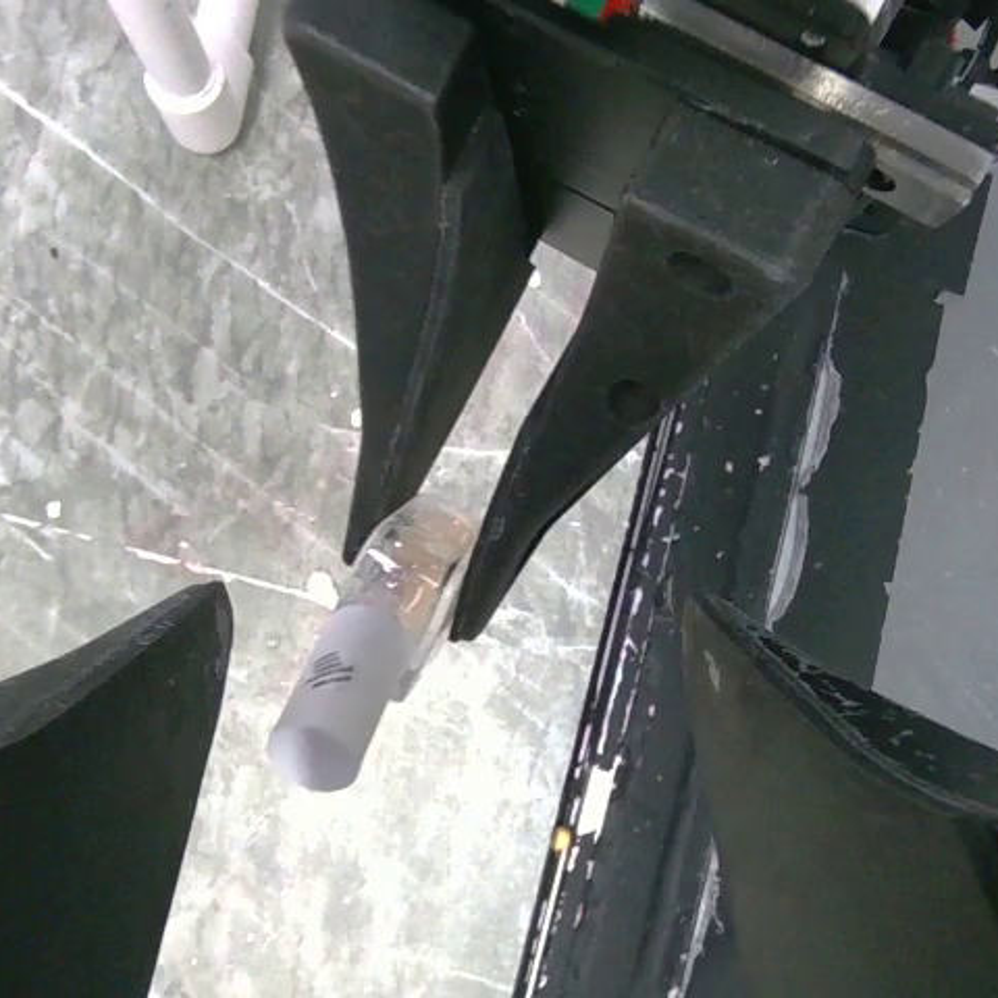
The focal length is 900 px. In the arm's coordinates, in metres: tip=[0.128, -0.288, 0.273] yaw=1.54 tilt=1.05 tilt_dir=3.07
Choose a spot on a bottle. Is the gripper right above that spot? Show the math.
Bottle: pixel (383, 628)
Going straight down, the gripper lands at: (454, 616)
Gap right in the picture ≈ -0.013 m
Gap up in the picture ≈ -0.003 m
Picture right, in the arm's axes = (cos(yaw), sin(yaw)) = (cos(1.54), sin(1.54)) = (0.031, 1.000)
Picture up, in the arm's axes = (-sin(yaw), cos(yaw)) = (-1.000, 0.031)
Move = gap right × picture right + gap up × picture up = -0.013 × (0.031, 1.000) + (-0.003) × (-1.000, 0.031) = (0.003, -0.013) m
Target = tip + move = (0.128, -0.288) + (0.003, -0.013) = (0.131, -0.301) m
Distance to move = √(0.003² + (-0.013)²) = 0.013 m
Lined up (within 0.02 m)? 0.013 < 0.02, so yes
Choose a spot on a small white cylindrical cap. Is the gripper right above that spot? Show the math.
Small white cylindrical cap: pixel (346, 685)
Going straight down, the gripper lands at: (454, 616)
Gap right in the picture ≈ -0.018 m
Gap up in the picture ≈ -0.013 m
Picture right, in the arm's axes = (cos(yaw), sin(yaw)) = (cos(1.54), sin(1.54)) = (0.031, 1.000)
Picture up, in the arm's axes = (-sin(yaw), cos(yaw)) = (-1.000, 0.031)
Move = gap right × picture right + gap up × picture up = -0.018 × (0.031, 1.000) + (-0.013) × (-1.000, 0.031) = (0.012, -0.018) m
Target = tip + move = (0.128, -0.288) + (0.012, -0.018) = (0.140, -0.306) m
Distance to move = √(0.012² + (-0.018)²) = 0.022 m
Lined up (within 0.02 m)? 0.022 ≥ 0.02, so no
